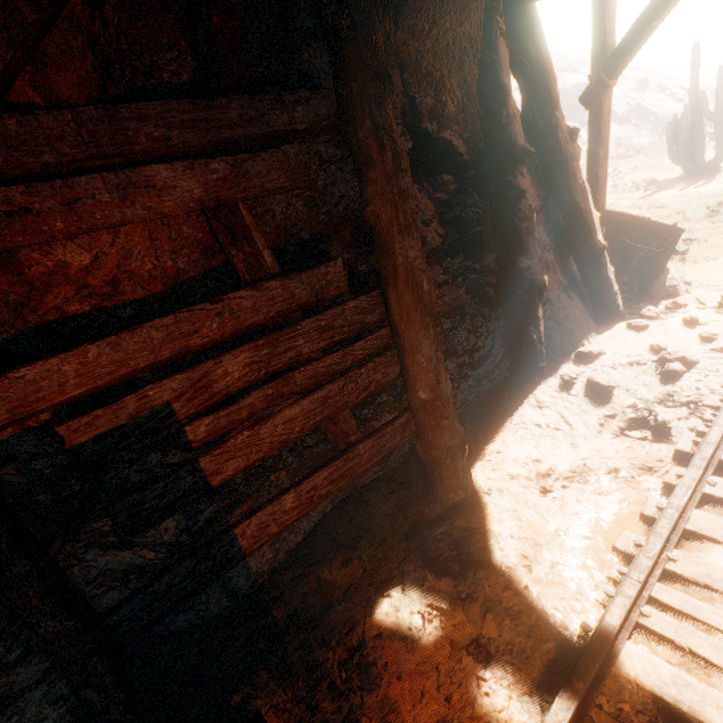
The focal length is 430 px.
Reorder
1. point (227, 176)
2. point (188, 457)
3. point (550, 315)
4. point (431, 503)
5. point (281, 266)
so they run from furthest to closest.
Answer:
point (550, 315) → point (431, 503) → point (281, 266) → point (188, 457) → point (227, 176)

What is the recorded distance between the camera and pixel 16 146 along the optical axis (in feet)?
5.96

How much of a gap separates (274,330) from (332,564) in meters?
2.07

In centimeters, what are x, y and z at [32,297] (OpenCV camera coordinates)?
(-167, -33, 222)

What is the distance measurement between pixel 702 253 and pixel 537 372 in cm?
773

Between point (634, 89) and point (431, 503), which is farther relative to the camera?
point (634, 89)

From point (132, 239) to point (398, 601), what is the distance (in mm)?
2800

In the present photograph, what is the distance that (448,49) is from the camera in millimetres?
2454

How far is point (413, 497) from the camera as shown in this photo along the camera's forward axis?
391 cm

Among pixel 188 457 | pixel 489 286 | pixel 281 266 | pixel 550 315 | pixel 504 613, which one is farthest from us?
pixel 550 315

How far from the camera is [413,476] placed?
13.7 ft

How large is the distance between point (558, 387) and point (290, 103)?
3865 mm

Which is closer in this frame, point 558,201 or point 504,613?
point 504,613

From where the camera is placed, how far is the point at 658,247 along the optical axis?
6323 millimetres

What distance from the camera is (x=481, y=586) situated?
2738mm

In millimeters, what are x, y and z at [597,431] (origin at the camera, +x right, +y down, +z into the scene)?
(2302, 681, 4072)

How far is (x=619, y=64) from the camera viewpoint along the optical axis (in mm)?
4974

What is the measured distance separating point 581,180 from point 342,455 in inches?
165

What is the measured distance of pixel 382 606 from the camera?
291 cm

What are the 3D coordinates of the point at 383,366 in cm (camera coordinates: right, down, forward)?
(17, 4, 322)

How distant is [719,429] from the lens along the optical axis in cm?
340

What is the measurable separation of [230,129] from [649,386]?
455 centimetres

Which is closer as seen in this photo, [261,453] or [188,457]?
[261,453]
